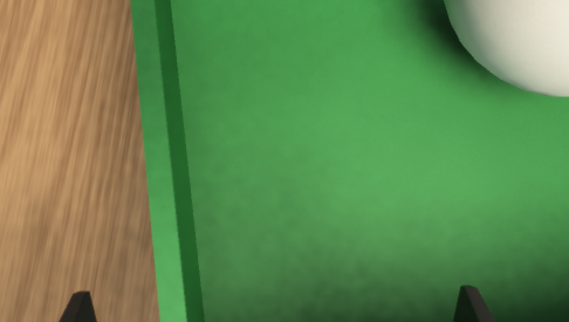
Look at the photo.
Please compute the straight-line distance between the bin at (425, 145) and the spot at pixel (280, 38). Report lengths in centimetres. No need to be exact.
around 5 cm
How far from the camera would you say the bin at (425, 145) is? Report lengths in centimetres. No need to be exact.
around 18 cm
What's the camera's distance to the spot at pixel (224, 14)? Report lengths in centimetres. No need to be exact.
around 18 cm
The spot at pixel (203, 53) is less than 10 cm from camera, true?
no
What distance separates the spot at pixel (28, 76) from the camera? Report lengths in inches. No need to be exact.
around 7 in
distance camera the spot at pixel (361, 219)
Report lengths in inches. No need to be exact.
around 7 in
